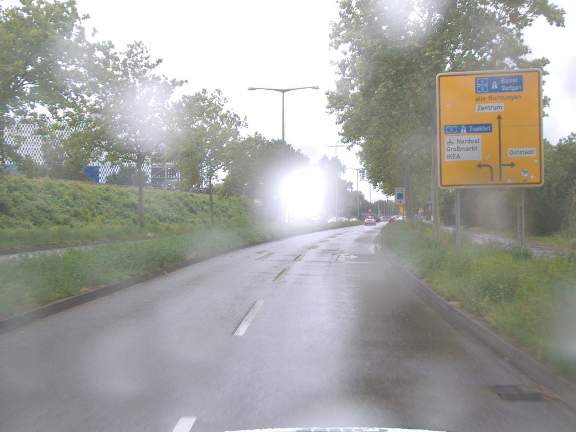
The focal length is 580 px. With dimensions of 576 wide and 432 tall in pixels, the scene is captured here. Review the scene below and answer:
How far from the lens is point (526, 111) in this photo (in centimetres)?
1586

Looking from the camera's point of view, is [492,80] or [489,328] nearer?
[489,328]

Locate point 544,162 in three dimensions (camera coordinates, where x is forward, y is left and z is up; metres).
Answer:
(15.78, -7.07, 1.42)

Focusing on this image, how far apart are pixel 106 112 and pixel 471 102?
83.2ft

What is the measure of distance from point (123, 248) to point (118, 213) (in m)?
55.0

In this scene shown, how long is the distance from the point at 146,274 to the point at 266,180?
58.3 meters

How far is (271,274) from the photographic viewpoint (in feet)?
47.6

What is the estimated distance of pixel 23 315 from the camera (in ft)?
25.6

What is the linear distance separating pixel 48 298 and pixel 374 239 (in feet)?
32.4

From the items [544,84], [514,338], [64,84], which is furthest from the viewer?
[64,84]

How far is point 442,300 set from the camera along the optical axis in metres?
9.93

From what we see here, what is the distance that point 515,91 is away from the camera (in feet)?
52.2

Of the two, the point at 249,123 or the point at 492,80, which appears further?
the point at 249,123

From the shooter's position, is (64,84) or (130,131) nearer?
(64,84)

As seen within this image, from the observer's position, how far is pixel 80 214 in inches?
2305

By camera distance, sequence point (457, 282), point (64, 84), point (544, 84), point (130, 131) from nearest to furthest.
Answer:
point (457, 282) < point (544, 84) < point (64, 84) < point (130, 131)

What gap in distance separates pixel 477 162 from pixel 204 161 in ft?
141

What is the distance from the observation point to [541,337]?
19.5 feet

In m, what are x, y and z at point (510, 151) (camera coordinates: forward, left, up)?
(15.94, -6.20, 1.70)

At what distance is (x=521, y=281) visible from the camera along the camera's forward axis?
8689mm

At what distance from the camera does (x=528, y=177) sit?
1521 centimetres

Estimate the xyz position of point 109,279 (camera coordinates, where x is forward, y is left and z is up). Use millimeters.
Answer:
(11340, 3419, -1164)

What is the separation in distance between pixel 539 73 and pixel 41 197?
168ft
